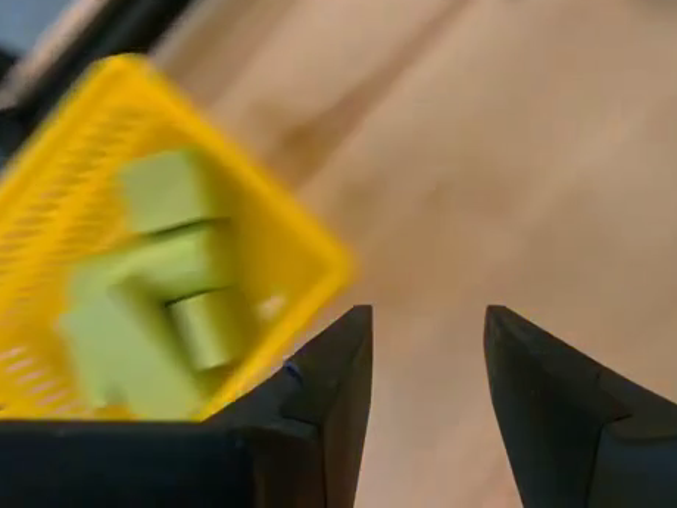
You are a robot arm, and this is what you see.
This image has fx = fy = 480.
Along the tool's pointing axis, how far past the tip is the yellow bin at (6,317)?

around 9.1 centimetres

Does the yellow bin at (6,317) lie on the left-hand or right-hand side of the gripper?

left

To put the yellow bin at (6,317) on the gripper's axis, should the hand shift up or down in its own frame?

down

